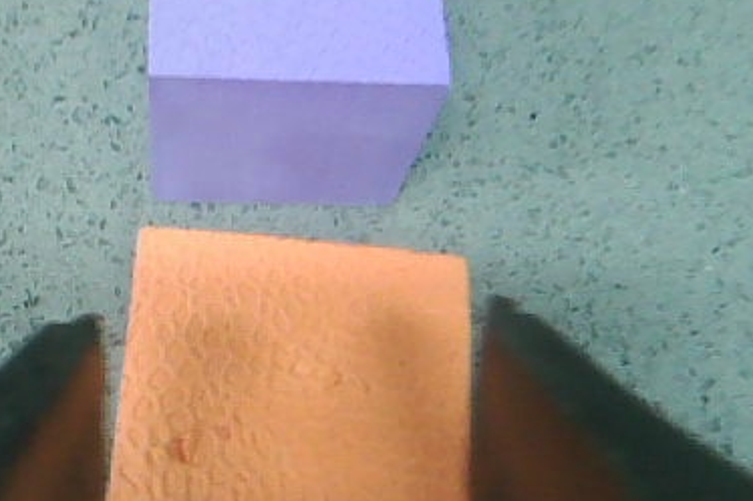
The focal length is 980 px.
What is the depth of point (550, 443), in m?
0.097
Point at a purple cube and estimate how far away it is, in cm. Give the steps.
Location: (296, 31)
Edges: (149, 18), (443, 24)
Apparent size = √((443 - 149)² + (24 - 18)²) = 294 px
Physical size ≈ 5.9 cm
Distance from the camera = focal length · physical size / apparent size = 980 · 5.9 / 294 = 19.7 cm
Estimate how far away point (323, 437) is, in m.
0.160
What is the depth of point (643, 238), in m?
0.252
